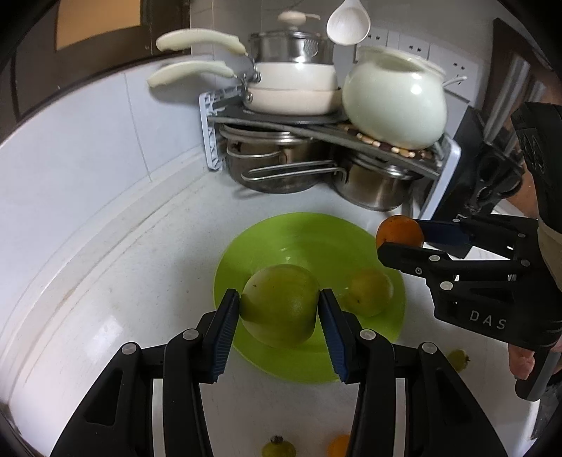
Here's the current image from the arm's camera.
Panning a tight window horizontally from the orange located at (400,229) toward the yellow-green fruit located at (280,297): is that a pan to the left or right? Left
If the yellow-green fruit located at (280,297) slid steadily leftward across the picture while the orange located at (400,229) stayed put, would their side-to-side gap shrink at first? No
